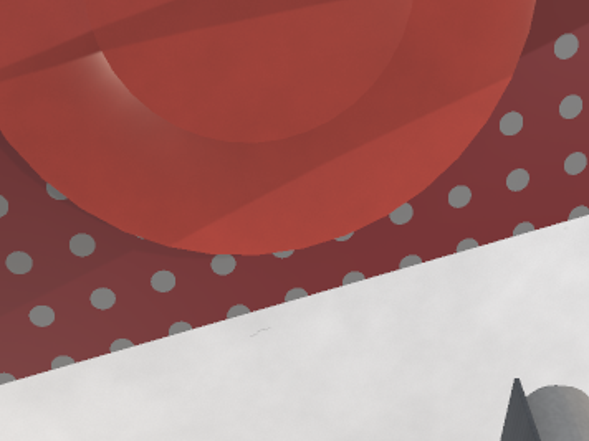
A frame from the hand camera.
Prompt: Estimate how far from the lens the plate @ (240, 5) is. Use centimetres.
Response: 32.7 centimetres.

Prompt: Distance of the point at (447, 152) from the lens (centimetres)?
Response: 36.1 centimetres.

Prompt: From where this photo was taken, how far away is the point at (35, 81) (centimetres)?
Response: 31.7 centimetres.

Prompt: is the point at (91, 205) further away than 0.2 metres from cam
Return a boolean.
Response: True

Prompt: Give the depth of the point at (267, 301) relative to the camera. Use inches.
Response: 15.4 inches.

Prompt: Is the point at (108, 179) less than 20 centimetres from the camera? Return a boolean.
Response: False

